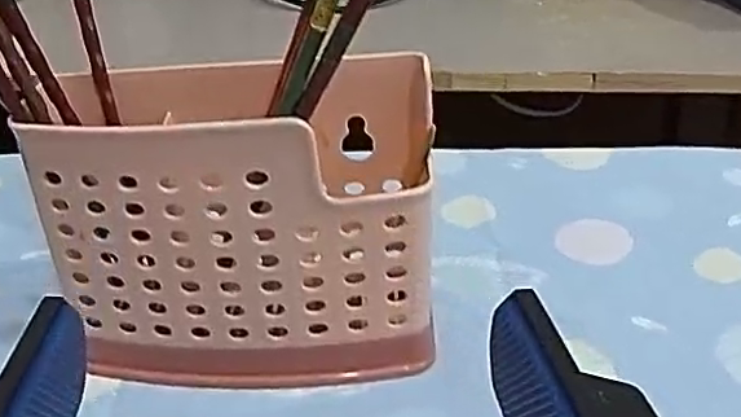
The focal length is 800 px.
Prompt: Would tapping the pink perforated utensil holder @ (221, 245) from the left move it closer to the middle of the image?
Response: Yes

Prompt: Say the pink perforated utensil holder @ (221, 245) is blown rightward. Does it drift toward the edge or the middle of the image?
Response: The middle

